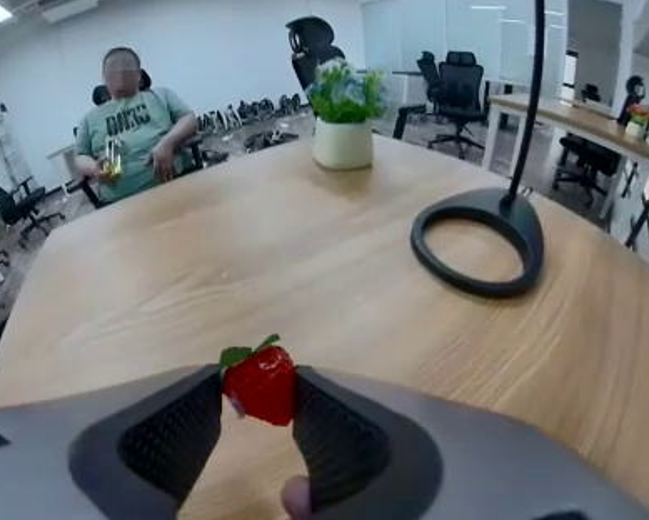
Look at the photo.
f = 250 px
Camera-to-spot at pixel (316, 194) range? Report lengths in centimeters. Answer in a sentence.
Relative to the camera, the spot at pixel (316, 194) sits at a depth of 37.7cm.
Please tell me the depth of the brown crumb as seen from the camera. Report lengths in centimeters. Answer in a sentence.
I don't see the brown crumb anywhere in the frame.
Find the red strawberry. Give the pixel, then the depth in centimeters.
(259, 382), 10.1cm
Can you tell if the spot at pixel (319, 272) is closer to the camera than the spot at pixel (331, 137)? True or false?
True.
